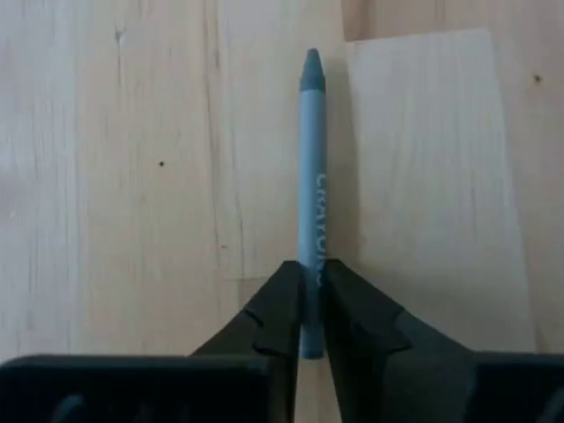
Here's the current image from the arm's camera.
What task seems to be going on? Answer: The gripper seems to be picking up or putting down a crayon.
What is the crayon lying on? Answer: A pale wooden surface
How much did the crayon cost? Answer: Can't tell from the photo
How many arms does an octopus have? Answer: An octopus has eight arms.
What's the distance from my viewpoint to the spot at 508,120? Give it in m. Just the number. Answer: 0.094
